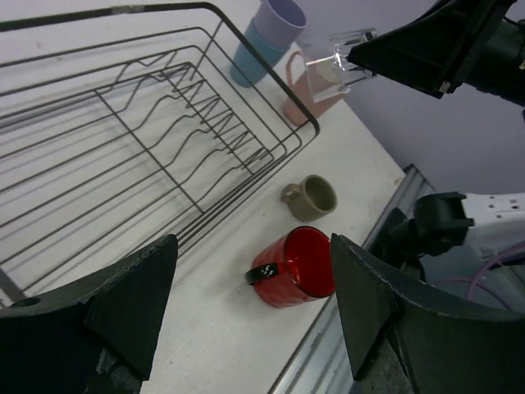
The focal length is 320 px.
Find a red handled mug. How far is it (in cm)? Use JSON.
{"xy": [290, 274], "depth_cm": 36.3}
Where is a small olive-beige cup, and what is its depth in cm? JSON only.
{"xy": [303, 196], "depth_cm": 48.1}
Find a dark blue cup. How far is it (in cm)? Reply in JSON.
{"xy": [248, 65], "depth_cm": 54.7}
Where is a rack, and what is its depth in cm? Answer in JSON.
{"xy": [132, 139], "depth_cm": 42.0}
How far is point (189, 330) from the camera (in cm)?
35.7
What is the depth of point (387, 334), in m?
0.089
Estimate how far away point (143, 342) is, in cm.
11.2
